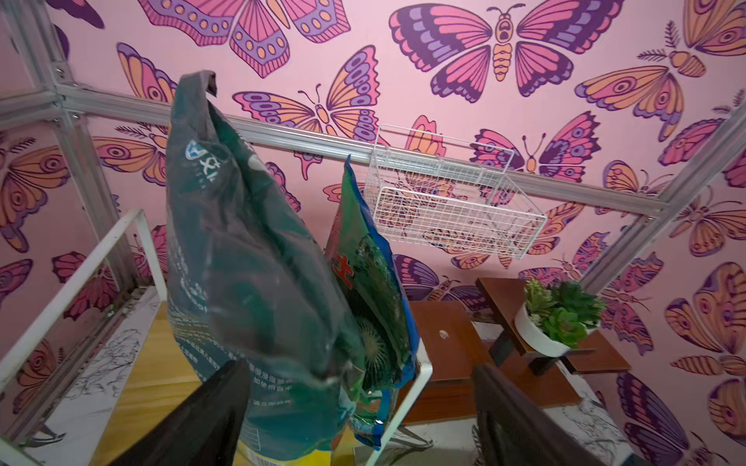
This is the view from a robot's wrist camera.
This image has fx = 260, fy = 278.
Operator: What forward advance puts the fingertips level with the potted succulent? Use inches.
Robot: 8.9 inches
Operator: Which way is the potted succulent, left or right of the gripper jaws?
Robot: right
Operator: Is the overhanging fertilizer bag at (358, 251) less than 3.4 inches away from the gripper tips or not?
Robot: no
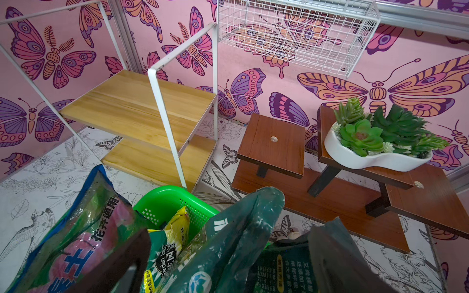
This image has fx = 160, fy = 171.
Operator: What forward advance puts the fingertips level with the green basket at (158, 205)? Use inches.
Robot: 8.7 inches
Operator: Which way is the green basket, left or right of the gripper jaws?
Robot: left
